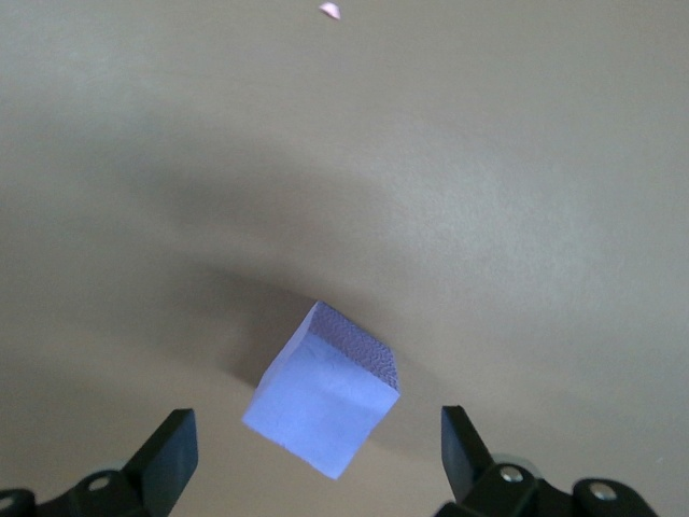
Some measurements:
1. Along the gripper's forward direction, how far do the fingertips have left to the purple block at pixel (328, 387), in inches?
approx. 1.9 inches
